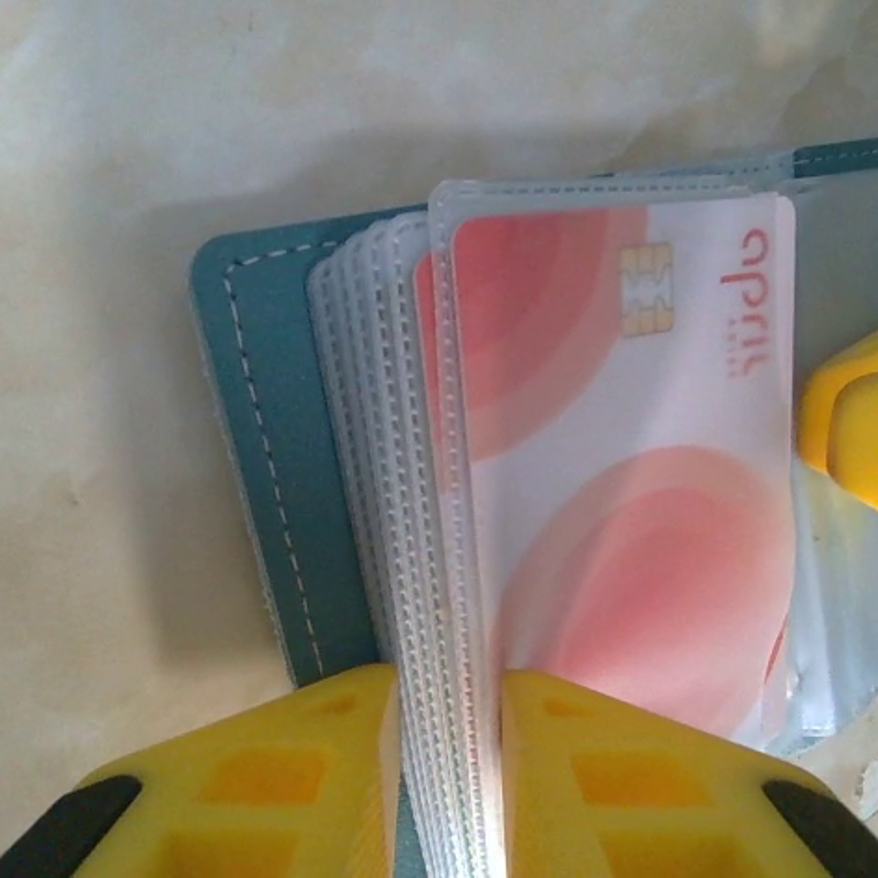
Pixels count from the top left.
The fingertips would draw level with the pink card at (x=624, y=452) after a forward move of 1.4cm.
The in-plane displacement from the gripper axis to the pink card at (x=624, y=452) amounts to 2.2cm right and 2.9cm up.
